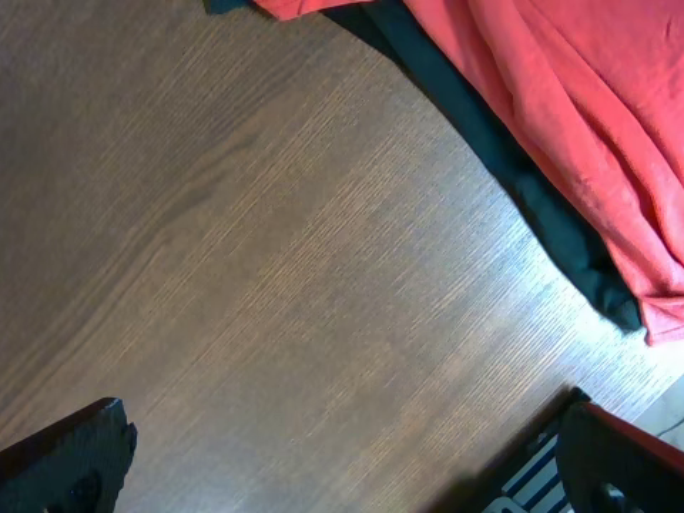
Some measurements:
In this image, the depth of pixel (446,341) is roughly 365 mm.
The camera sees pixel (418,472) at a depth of 385 mm.
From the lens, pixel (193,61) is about 318 mm away.
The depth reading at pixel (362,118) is 330 mm.
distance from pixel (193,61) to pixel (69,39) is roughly 84 mm
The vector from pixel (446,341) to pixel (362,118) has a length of 182 mm.
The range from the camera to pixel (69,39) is 312 mm.
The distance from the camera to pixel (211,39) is 316 mm.
